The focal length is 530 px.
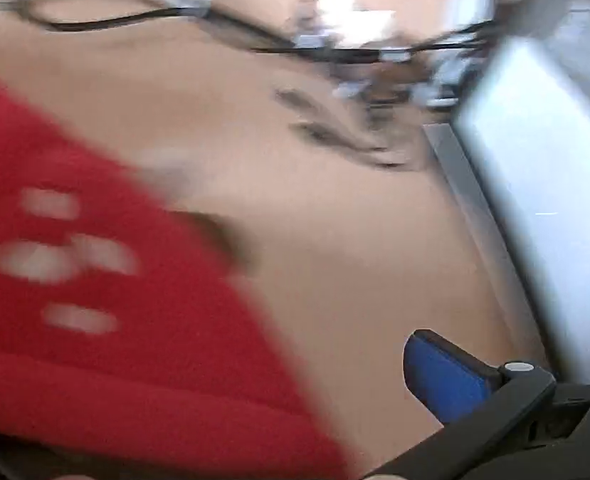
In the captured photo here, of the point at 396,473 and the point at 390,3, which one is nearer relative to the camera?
the point at 396,473

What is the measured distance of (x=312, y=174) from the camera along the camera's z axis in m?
0.305

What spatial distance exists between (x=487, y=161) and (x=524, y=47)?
2.93 inches

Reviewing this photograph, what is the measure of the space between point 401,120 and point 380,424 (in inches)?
9.19

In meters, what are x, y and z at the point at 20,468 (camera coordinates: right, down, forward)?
(-0.034, 0.030, 0.057)

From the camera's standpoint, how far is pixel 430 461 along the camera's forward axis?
0.219ft

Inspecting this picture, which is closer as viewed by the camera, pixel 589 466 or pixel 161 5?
pixel 589 466

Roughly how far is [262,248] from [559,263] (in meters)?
0.144

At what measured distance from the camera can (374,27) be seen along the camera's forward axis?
354 mm

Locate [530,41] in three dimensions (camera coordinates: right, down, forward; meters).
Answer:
(0.149, -0.119, 0.288)

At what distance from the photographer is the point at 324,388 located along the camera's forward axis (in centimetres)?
20.6

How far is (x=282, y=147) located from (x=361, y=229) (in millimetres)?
69

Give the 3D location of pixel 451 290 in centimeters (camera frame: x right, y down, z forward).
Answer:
(8.8, 2.9, 28.7)

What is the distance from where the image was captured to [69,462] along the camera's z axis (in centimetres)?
6.0

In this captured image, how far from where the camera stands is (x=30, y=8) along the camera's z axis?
11.66 inches

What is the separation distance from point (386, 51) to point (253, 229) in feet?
0.623

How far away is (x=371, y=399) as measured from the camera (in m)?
0.212

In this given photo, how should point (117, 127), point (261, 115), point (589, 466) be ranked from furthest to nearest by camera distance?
point (261, 115)
point (117, 127)
point (589, 466)

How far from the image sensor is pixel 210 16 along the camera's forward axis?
352mm

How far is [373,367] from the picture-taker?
0.738 ft

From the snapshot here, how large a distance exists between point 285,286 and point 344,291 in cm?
3.2

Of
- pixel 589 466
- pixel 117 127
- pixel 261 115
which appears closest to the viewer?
pixel 589 466

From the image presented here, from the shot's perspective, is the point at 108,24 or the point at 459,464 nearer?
the point at 459,464
